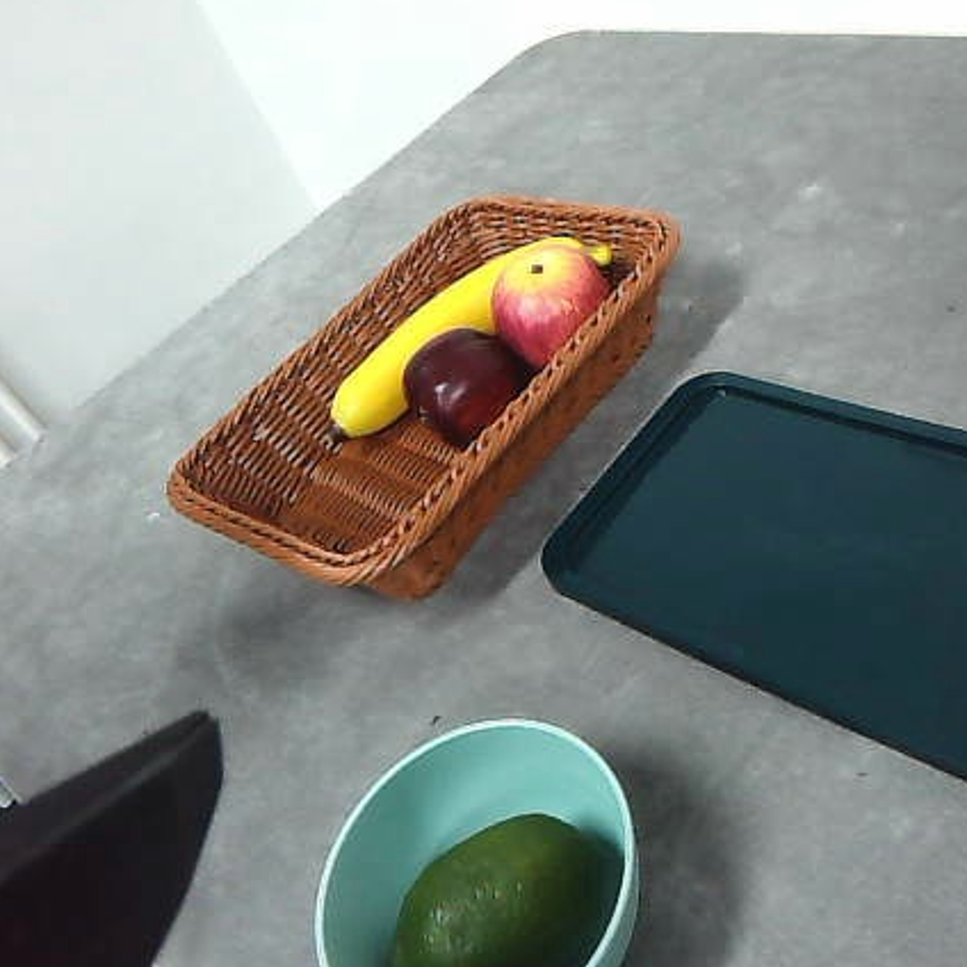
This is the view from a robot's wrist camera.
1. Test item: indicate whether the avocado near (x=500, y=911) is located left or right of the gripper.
Left.
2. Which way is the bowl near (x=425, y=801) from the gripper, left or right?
Left.
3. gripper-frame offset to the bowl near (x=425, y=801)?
2.8 inches left, then 7.6 inches down, then 9.4 inches forward.
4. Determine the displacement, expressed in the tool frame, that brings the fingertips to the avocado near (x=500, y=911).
1.4 inches left, then 7.7 inches down, then 7.1 inches forward.
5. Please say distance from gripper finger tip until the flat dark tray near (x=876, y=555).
14.5 inches.
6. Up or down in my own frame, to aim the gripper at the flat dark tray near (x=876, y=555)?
Down.
